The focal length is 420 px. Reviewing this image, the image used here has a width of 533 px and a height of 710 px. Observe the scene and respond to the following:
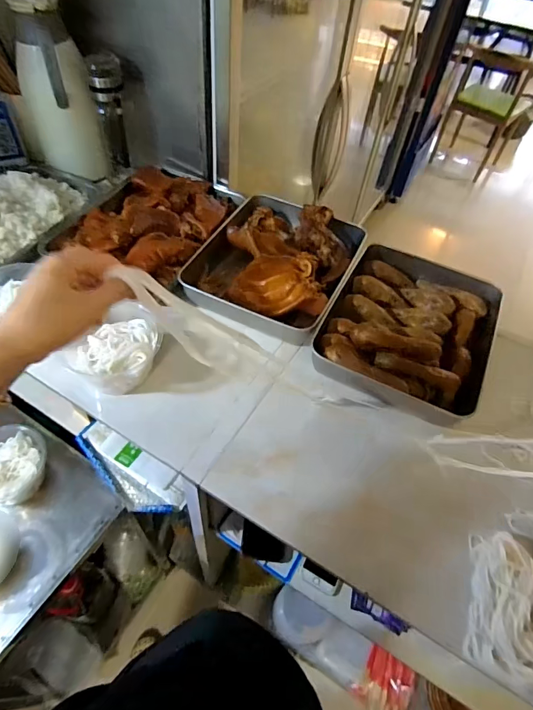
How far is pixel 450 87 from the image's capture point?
2271mm

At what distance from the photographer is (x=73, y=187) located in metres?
0.84

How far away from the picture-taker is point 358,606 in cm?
65.8

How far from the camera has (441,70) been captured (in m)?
1.91

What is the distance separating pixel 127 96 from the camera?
802mm

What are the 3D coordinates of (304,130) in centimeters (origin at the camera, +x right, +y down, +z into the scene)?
(11.4, -67.7, 128.5)

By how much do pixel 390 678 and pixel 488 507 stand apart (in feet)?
2.40

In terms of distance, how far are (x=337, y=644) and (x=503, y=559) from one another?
68.8 centimetres

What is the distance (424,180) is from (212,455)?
255.1 cm

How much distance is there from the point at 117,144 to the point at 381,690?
4.456 ft

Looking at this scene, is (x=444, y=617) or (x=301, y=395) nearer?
(x=444, y=617)

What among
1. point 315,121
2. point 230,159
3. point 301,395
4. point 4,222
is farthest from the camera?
point 315,121

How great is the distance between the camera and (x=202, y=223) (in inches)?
29.80

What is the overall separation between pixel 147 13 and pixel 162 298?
650mm

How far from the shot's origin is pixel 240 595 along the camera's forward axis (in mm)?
1044

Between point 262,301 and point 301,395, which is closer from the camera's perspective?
point 301,395

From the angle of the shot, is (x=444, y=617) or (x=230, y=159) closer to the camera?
(x=444, y=617)

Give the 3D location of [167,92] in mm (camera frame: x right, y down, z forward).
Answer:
(-192, -507, 816)

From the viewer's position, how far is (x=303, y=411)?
0.58 meters

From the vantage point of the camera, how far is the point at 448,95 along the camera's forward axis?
2.31 metres

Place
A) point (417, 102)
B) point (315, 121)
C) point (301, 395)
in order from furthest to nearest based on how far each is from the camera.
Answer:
point (417, 102) → point (315, 121) → point (301, 395)

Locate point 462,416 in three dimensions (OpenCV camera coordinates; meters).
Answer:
(0.264, 0.083, 0.569)

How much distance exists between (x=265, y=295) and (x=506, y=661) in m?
0.57
